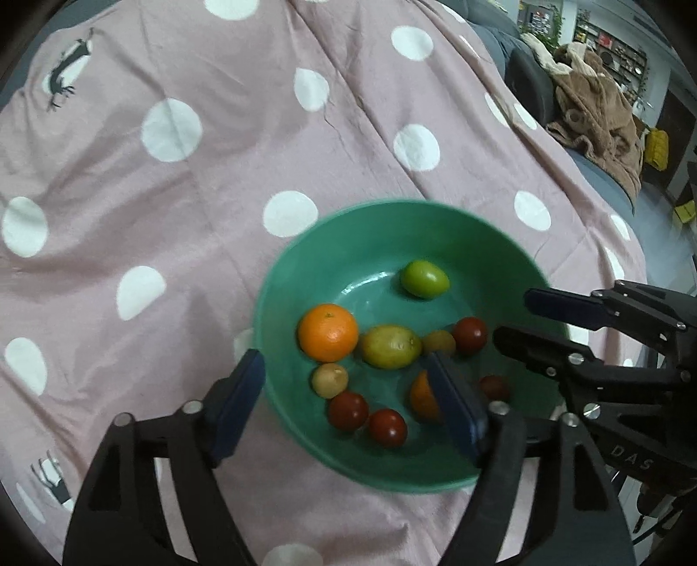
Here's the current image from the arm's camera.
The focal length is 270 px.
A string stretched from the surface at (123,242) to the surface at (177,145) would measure 118 mm.
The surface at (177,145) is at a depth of 207 mm.
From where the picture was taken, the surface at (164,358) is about 201 mm away.
